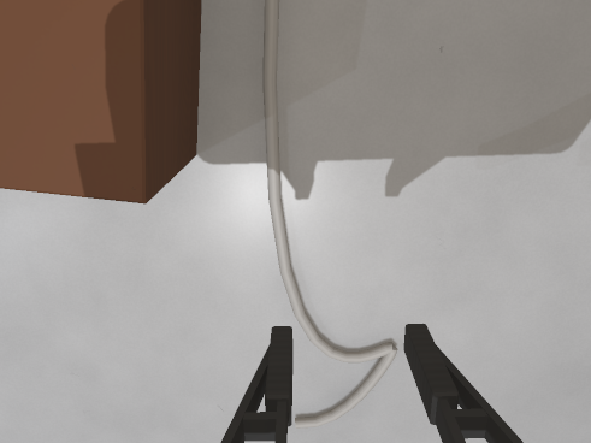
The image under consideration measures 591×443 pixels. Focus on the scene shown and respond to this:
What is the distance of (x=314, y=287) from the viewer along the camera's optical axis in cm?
17.0

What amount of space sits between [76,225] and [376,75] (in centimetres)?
12.1

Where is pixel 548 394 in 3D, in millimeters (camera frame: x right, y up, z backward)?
(110, -76, -188)

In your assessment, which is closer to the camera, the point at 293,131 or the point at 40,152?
the point at 40,152

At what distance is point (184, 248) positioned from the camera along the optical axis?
0.539 ft

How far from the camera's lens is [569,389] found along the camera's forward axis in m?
0.187

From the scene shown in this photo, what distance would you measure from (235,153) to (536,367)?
6.06 inches

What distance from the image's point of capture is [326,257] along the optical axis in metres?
0.165

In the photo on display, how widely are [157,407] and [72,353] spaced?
44mm

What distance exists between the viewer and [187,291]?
0.171 m

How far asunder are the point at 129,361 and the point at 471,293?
0.144 meters

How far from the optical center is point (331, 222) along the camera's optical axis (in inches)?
6.32

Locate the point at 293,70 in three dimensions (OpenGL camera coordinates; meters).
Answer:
(-0.001, 0.050, -0.142)

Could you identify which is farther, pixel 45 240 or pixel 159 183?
pixel 45 240

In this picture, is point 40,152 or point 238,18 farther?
point 238,18

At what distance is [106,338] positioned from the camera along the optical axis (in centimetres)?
17.9

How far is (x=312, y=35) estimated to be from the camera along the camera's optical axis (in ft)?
0.453
